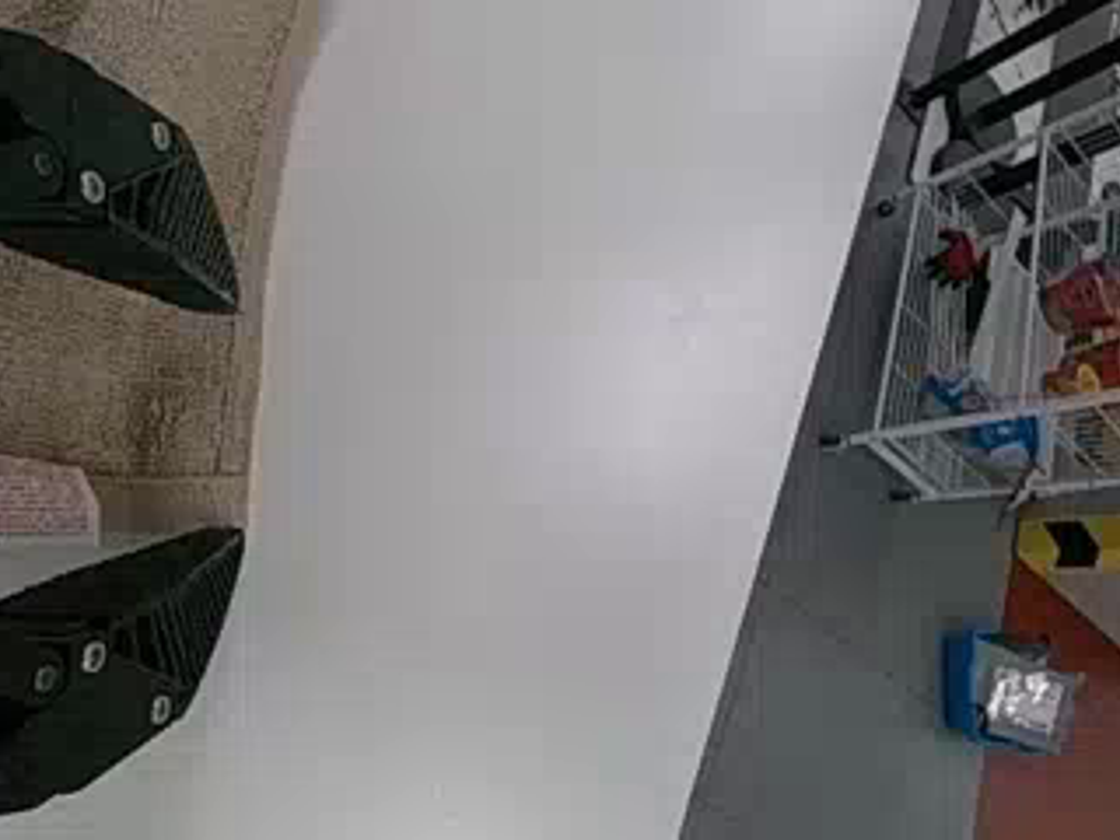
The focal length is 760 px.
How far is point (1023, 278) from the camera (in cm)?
189.7
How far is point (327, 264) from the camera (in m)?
0.235
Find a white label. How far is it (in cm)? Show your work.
Location: (22, 502)
Edges: (24, 460), (24, 540)
Apparent size = 540 - 460 = 80 px
Real size: about 1.9 cm
Distance from the camera = focal length * real size / apparent size = 760 * 1.9 / 80 = 18.1 cm
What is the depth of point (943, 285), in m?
1.688
